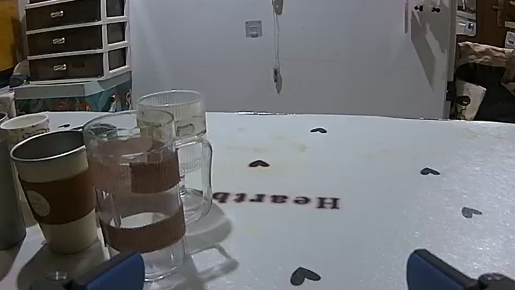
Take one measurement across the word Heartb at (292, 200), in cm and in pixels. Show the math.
Physical size ~ 14.6 cm
Opposite edges: (212, 197), (338, 203)
Size in the image = sqrt((338 - 212)**2 + (203 - 197)**2) = 126 px
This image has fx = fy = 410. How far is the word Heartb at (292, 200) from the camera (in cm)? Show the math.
Depth = focal length * physical size / size in the image = 410 * 14.6 / 126 = 47.5 cm
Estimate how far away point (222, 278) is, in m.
0.331
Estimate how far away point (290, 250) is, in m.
0.370
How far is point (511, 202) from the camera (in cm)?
43.6
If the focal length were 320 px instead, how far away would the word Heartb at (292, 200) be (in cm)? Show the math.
Depth = focal length * physical size / size in the image = 320 * 14.6 / 126 = 37.1 cm
